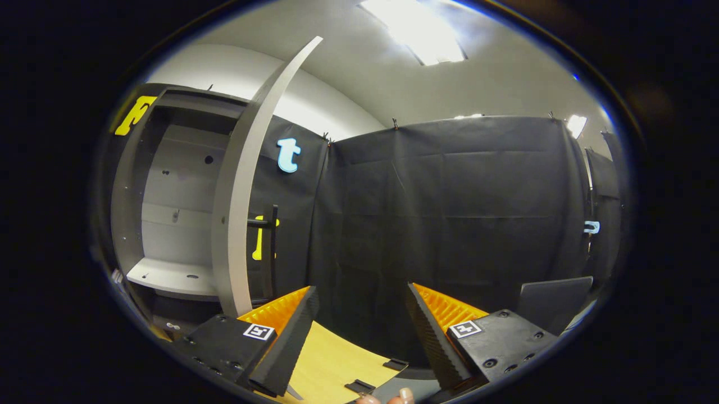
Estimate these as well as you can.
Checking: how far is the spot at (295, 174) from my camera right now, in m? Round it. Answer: 1.15 meters.
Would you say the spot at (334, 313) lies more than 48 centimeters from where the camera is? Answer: Yes.
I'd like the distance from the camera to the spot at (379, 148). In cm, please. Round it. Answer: 110 centimeters.
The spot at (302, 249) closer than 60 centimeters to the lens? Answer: No.
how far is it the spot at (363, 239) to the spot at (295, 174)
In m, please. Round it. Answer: 0.67 meters.
